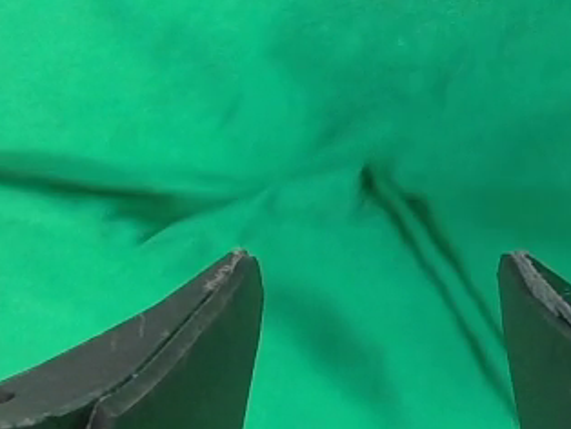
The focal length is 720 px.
In camera coordinates, pixel (293, 129) has a depth of 0.19 meters.
In camera coordinates, pixel (459, 368) has a depth of 0.20 meters.
In camera coordinates, pixel (184, 197) has a depth of 0.21 meters.
In camera coordinates, pixel (173, 242) has a depth of 0.22 meters.
In camera coordinates, pixel (31, 400) has a depth of 0.08 meters.
In camera coordinates, pixel (104, 262) has a depth of 0.23 meters.
Going straight from pixel (184, 197) to pixel (459, 368) covers 0.09 meters.
